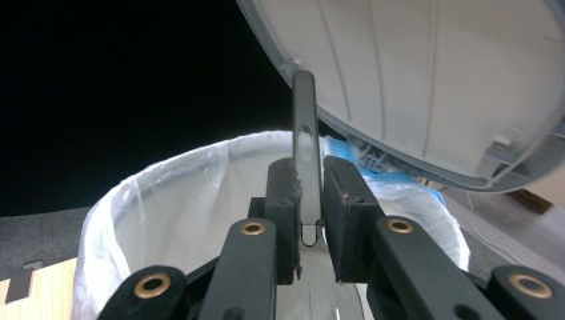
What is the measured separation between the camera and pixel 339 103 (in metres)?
0.23

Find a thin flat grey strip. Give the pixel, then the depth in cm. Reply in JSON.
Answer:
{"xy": [304, 120], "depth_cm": 10.7}

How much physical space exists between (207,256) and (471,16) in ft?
0.87

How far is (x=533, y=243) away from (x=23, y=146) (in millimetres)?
2152

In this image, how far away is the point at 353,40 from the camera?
6.51 inches

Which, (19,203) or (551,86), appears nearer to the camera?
(551,86)

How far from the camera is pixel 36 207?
965mm

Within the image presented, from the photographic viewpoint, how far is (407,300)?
0.174 feet

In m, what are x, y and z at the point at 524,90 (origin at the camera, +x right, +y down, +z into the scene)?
(0.096, -0.028, 0.114)

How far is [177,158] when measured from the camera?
210 mm

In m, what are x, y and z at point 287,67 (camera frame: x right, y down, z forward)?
(0.004, -0.072, 0.226)

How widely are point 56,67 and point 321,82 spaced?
29.73 inches

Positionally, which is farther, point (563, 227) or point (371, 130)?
point (563, 227)

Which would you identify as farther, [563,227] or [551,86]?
[563,227]

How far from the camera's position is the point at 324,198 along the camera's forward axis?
9.2cm

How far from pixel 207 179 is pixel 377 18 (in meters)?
0.16

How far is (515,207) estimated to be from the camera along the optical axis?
1.68m

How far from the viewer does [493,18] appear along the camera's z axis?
0.10m
